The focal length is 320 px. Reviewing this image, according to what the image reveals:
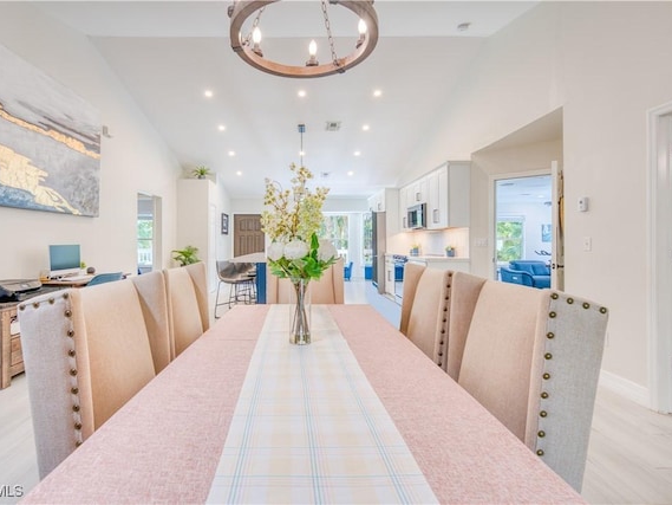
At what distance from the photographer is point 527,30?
11.2ft

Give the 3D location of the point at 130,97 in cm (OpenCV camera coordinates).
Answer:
(-310, -232, 469)

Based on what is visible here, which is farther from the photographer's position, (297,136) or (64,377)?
(297,136)

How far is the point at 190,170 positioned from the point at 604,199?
6.93 m

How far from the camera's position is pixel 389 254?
22.7 ft

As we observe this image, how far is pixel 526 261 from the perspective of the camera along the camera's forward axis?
7708 millimetres

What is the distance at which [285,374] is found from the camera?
1048mm

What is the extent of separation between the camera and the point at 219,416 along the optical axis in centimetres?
78

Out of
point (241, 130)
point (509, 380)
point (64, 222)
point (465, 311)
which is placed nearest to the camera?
point (509, 380)

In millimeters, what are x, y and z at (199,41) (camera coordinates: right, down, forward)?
(-1695, -2587, 3890)

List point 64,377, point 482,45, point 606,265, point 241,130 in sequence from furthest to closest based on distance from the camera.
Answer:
1. point 241,130
2. point 482,45
3. point 606,265
4. point 64,377

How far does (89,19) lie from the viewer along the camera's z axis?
323cm

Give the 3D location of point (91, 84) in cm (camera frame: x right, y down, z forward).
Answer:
(-303, -207, 383)

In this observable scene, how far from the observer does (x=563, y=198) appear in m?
3.13

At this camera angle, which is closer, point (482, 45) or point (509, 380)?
point (509, 380)

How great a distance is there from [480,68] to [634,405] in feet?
12.8

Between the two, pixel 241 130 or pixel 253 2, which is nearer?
pixel 253 2

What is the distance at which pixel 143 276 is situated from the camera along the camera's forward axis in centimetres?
140

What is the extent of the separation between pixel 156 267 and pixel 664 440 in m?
6.55

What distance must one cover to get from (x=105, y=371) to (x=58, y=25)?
4234 millimetres

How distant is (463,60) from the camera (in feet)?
14.5

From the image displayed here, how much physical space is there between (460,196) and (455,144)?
87 centimetres

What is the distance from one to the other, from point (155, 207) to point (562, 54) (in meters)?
6.18
